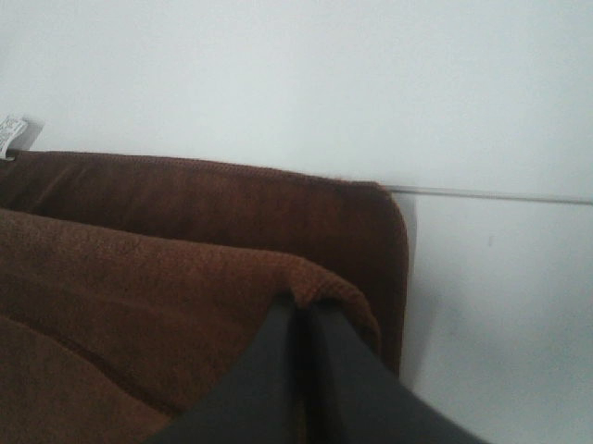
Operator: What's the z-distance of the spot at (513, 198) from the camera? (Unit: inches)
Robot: 7.2 in.
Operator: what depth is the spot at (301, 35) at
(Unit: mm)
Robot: 240 mm.
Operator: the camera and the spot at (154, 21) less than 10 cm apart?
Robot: Nope.
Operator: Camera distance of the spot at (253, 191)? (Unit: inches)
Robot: 8.1 in.
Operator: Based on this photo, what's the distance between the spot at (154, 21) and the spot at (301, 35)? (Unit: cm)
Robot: 9.3 cm.
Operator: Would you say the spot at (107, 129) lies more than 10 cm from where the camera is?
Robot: Yep.
